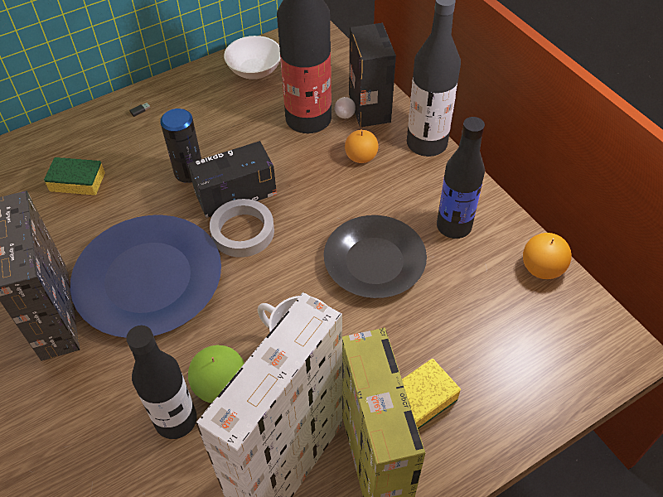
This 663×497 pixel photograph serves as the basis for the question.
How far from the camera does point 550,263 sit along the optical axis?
1122 millimetres

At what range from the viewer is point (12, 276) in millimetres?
948

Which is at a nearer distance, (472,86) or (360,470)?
(360,470)

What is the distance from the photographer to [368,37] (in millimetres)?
1291

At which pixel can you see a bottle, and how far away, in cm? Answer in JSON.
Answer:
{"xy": [462, 183], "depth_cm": 111.3}

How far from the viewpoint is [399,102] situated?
142.2 cm

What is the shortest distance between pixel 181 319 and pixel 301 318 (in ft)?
1.268

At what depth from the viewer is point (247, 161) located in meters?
1.232

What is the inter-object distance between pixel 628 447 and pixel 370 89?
949mm

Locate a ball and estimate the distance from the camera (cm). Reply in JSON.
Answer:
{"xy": [345, 108], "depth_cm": 136.6}

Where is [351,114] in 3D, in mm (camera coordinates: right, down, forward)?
(38, -251, 1379)

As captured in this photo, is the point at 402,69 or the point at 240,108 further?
the point at 402,69

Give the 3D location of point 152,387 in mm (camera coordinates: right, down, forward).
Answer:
(-220, 170, 900)

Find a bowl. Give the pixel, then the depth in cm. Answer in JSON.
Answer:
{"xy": [253, 56], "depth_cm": 149.9}

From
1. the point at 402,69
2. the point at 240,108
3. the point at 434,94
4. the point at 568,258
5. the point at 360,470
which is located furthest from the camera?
the point at 402,69

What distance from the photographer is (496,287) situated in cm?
116.3

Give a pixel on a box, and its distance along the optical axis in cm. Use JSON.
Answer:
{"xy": [371, 74], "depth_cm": 128.4}

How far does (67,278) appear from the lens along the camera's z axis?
3.824 feet

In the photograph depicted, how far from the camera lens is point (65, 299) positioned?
1.096 m

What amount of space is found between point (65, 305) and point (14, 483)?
255 mm

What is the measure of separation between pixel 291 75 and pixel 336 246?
315 millimetres
